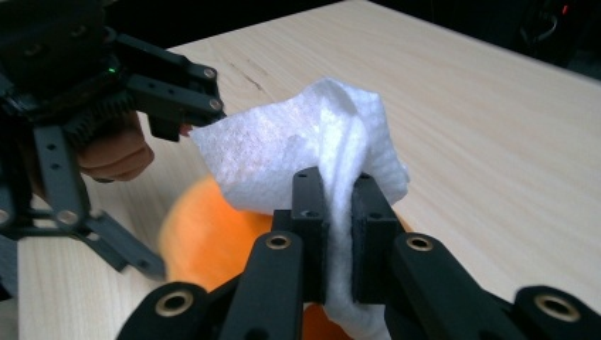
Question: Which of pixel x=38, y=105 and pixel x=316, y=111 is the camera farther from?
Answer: pixel x=38, y=105

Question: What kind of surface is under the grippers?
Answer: a light wood-look tabletop

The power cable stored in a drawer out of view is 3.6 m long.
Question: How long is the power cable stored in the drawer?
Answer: The power cable is 3.6 m long.

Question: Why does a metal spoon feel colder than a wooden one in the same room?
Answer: Metal conducts heat away from your hand faster than wood does.

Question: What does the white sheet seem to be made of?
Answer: It seems to be made of soft, thin tissue paper or a similar cloth.

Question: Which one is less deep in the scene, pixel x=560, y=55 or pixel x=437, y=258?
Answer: pixel x=437, y=258

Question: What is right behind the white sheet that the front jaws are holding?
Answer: A rounded orange object is behind the white sheet.

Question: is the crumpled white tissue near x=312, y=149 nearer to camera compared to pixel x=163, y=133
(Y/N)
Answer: Y

